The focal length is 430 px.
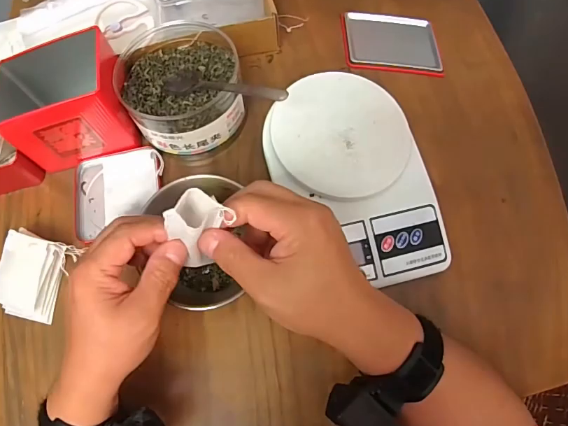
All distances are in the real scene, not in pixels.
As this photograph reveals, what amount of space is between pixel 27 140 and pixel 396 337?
373mm

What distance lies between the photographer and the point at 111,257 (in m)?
0.27

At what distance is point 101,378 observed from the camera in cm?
26.4

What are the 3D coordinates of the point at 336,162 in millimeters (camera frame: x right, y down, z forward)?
(50, -47, 402)

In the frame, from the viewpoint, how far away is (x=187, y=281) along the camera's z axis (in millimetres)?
396

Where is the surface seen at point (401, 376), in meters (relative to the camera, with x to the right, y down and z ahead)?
(0.089, 0.112, 0.286)

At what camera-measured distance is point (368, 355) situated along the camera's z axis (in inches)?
11.11

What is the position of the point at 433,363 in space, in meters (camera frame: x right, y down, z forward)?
(0.114, 0.103, 0.287)

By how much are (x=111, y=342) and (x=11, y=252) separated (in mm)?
202

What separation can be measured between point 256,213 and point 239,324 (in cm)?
14.9

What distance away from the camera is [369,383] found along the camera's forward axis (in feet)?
0.95

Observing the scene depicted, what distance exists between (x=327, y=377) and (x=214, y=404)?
107 mm

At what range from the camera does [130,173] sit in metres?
0.43

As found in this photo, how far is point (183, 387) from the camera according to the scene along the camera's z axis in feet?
1.21

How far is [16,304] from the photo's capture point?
1.205 ft

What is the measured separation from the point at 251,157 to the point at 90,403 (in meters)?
0.28

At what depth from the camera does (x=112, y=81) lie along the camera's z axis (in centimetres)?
37.1
